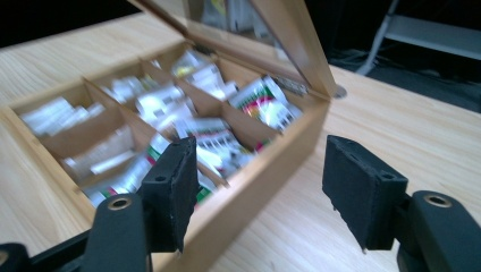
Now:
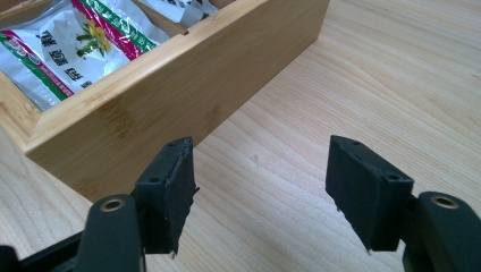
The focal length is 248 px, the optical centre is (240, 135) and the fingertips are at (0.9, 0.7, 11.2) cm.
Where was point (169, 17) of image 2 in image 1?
[212, 169]
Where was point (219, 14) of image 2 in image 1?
[248, 166]
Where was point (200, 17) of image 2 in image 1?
[234, 168]
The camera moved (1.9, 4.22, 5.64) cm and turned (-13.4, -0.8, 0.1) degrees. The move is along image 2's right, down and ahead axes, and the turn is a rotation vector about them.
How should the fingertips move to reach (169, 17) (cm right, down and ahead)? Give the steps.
Same point in image 1: (212, 169)
Lens distortion: small
Without the rotation = (212, 169) rotated by (13.4, 0.8, -0.1) degrees = (216, 111)
Parallax in y = 111 - 17 = 94 px
Pixels from centre = 111 - 135 = -24 px
Depth = (focal length * move down - pixels from centre * move ahead) / parallax = (248 * 4.22 - (-24) * 5.64) / 94 = (1046.56 - (-135.36)) / 94 = 1181.92 / 94 = 12.6 cm
Right of the camera = (x - centre x) * depth / focal length = (169 - 240) * 12.6 / 248 = -3.6 cm
Down from the camera = (y - centre y) * depth / focal length = (17 - 135) * 12.6 / 248 = -6.0 cm
From the fingertips = (right, down, depth) - fingertips = (-3.6, -6.0, 12.6) - (0.9, 0.7, 11.2) = (-4.5, -6.7, 1.4) cm
Is that point where the fingertips would close? no
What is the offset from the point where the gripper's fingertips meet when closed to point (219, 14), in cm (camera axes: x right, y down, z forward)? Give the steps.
Same point in image 1: (248, 166)
Lens distortion: small
Without the rotation = (248, 166) rotated by (13.4, 0.8, -0.1) degrees = (251, 108)
Parallax in y = 108 - 14 = 94 px
Pixels from centre = 108 - 135 = -27 px
Depth = (focal length * move down - pixels from centre * move ahead) / parallax = (248 * 4.22 - (-27) * 5.64) / 94 = (1046.56 - (-152.28)) / 94 = 1198.84 / 94 = 12.8 cm
Right of the camera: about -1.1 cm
Down from the camera: about -6.4 cm
From the fingertips = (right, down, depth) - fingertips = (-1.1, -6.4, 12.8) - (0.9, 0.7, 11.2) = (-2.0, -7.1, 1.6) cm
Is that point where the fingertips would close? no
